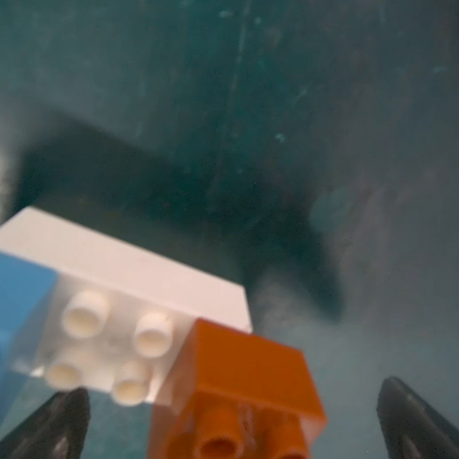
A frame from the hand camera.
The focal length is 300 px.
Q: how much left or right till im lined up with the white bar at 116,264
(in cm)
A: For the white bar at 116,264: 2.8 centimetres left.
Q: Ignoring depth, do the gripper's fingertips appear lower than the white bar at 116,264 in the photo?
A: Yes.
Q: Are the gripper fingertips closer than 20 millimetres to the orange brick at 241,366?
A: No.
